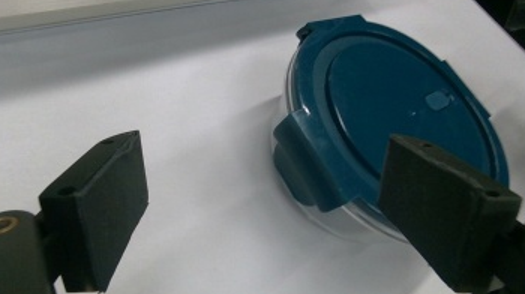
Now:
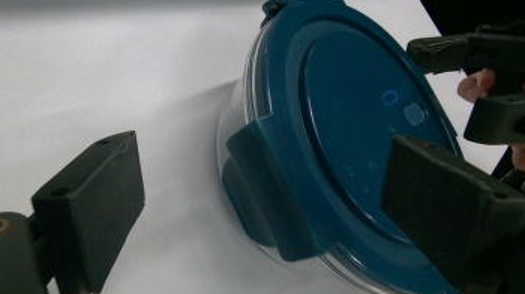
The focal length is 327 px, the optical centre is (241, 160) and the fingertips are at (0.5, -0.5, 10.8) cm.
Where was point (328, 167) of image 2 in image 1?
[352, 145]
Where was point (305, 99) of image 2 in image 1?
[330, 100]
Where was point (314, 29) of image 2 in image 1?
[338, 44]
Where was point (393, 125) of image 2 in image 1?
[414, 110]
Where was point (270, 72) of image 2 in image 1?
[301, 80]
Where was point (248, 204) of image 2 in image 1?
[293, 175]
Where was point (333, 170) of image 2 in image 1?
[356, 146]
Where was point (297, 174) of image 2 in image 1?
[325, 149]
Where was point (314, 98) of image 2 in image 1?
[338, 97]
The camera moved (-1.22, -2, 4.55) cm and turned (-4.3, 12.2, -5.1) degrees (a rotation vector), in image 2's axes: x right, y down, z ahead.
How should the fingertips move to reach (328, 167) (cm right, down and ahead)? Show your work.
Match in image 1: (352, 145)
Lens distortion: small
Corrected for the turn = (352, 145) rotated by (4.3, -12.2, 5.1) degrees = (281, 128)
Disparity in x = 281 − 328 = -47 px
Pixels from centre = 281 − 241 = 40 px
Depth = (focal length × move right − pixels from centre × move ahead) / disparity = (327 × (-1.22) − 40 × 4.55) / (-47) = (-398.94 − 182) / (-47) = -580.94 / (-47) = 12.4 cm
Right of the camera = (x − centre x) × depth / focal length = (328 − 241) × 12.4 / 327 = 3.3 cm
Down from the camera = (y − centre y) × depth / focal length = (167 − 160) × 12.4 / 327 = 0.3 cm
From the fingertips = (right, down, depth) − fingertips = (3.3, 0.3, 12.4) − (0.5, -0.5, 10.8) = (2.8, 0.8, 1.6) cm
Between the fingers? maybe
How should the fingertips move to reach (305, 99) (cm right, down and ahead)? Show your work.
Match in image 1: (330, 100)
Lens distortion: small
Corrected for the turn = (330, 100) rotated by (4.3, -12.2, 5.1) degrees = (265, 82)
Disparity in x = 265 − 305 = -40 px
Pixels from centre = 265 − 241 = 24 px
Depth = (focal length × move right − pixels from centre × move ahead) / disparity = (327 × (-1.22) − 24 × 4.55) / (-40) = (-398.94 − 109.2) / (-40) = -508.14 / (-40) = 12.7 cm
Right of the camera = (x − centre x) × depth / focal length = (305 − 241) × 12.7 / 327 = 2.5 cm
Down from the camera = (y − centre y) × depth / focal length = (99 − 160) × 12.7 / 327 = -2.4 cm
From the fingertips = (right, down, depth) − fingertips = (2.5, -2.4, 12.7) − (0.5, -0.5, 10.8) = (2.0, -1.9, 1.9) cm
Between the fingers? no
